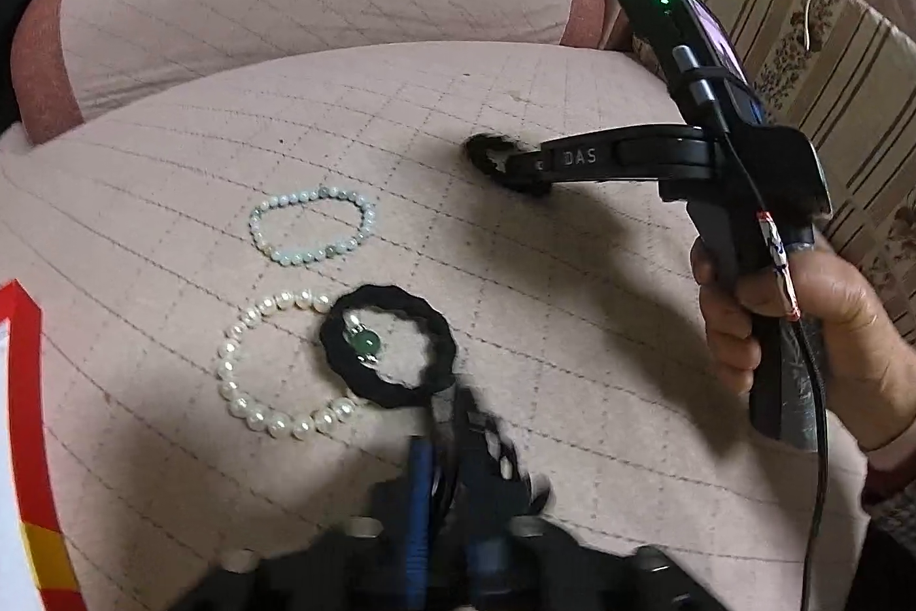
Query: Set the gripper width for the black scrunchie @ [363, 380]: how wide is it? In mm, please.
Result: Approximately 55 millimetres
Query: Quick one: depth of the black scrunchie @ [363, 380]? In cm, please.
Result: Approximately 14.7 centimetres
